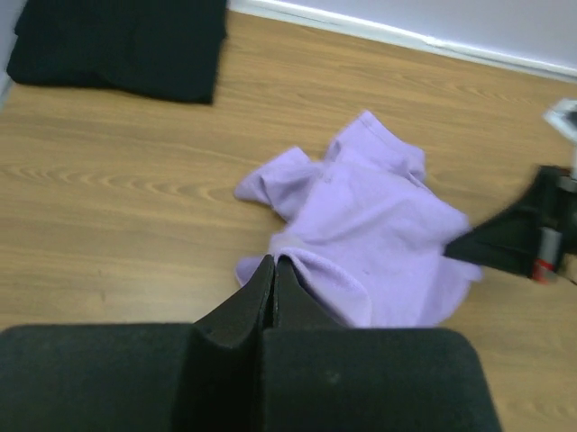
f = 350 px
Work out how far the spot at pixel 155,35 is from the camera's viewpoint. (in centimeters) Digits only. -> 45
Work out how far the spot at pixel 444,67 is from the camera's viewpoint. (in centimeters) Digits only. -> 55
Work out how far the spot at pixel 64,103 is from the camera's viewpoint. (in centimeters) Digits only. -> 43
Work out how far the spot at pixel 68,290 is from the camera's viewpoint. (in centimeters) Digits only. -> 35
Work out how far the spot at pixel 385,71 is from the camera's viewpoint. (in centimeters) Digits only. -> 53
